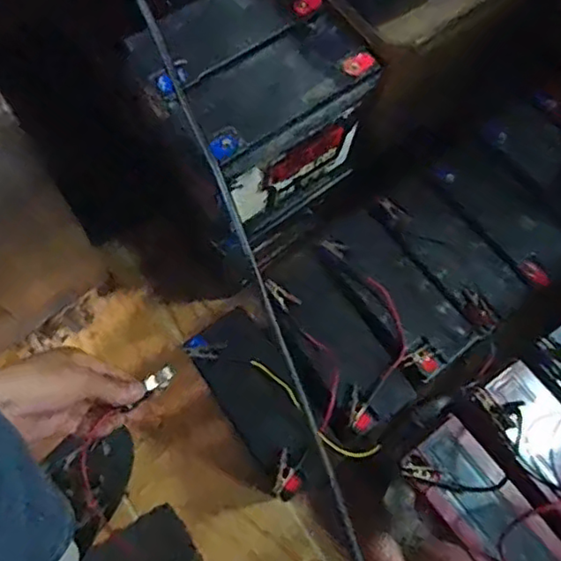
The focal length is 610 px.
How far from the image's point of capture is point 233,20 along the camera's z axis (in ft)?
1.79

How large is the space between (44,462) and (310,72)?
518mm

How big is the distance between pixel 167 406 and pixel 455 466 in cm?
34.5

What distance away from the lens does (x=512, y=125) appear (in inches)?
25.75

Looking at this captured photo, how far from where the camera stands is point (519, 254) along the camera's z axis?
0.67m

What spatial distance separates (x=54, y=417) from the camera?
0.54 meters

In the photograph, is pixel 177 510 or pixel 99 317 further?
pixel 99 317

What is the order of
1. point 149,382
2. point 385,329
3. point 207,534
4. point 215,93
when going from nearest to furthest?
point 215,93
point 149,382
point 385,329
point 207,534

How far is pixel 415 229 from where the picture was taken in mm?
657

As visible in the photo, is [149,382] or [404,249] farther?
[404,249]

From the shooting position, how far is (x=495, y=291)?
0.63m

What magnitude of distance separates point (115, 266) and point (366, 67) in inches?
17.42

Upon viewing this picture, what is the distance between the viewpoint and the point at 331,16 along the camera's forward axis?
52.9 centimetres

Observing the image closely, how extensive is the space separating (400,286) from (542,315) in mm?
144

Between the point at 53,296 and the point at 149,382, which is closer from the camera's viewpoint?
the point at 149,382

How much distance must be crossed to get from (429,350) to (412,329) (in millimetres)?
26

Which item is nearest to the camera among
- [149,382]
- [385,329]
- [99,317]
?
[149,382]

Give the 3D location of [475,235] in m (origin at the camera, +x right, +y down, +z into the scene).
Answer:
(0.203, -0.048, 0.644)

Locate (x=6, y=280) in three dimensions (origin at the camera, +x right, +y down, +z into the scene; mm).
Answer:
(-334, 0, 724)

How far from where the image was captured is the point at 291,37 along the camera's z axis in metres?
0.52

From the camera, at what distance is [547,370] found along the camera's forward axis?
1.990 ft

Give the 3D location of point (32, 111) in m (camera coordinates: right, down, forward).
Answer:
(-0.288, -0.196, 0.680)

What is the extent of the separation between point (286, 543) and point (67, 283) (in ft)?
1.35
